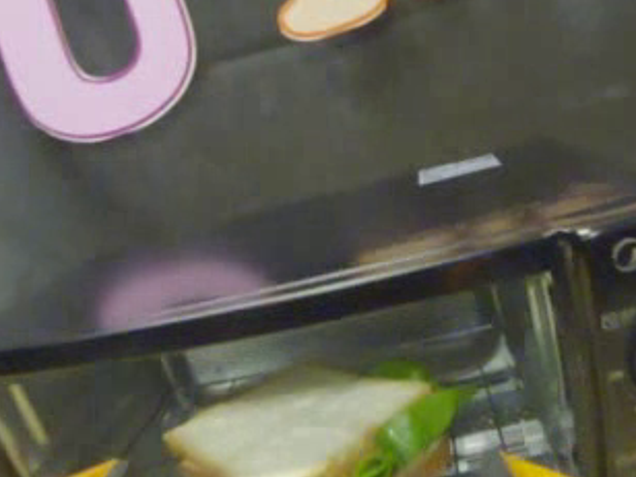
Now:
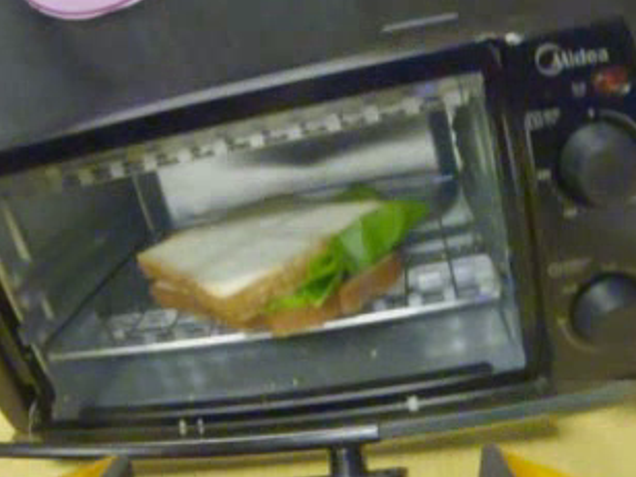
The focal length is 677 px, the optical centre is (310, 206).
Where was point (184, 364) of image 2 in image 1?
out of view
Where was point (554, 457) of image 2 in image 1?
out of view
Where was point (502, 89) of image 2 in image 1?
[572, 284]
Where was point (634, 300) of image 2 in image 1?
out of view
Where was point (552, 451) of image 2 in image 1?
out of view
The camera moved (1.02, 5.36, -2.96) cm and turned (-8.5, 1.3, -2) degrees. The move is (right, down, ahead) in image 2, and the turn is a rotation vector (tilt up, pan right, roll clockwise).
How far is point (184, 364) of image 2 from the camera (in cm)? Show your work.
Same point in image 1: out of view, so can't triangulate
Depth by eye ≈ 35.6 cm
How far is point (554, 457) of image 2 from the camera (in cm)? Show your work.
Same point in image 1: out of view, so can't triangulate
Depth by eye ≈ 27.8 cm
